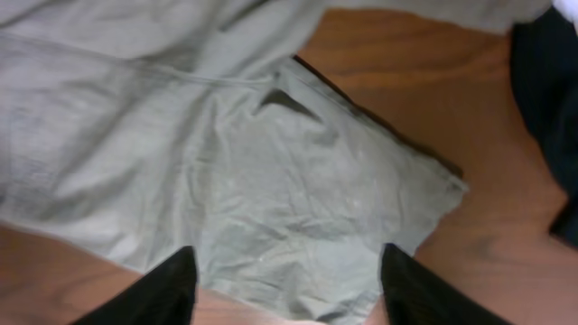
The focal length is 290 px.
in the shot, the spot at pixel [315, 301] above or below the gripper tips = below
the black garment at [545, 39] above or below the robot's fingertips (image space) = above
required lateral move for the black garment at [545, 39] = right
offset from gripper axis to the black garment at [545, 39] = right: 23.5 cm / up: 6.2 cm
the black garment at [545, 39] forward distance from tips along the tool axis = 21.8 cm
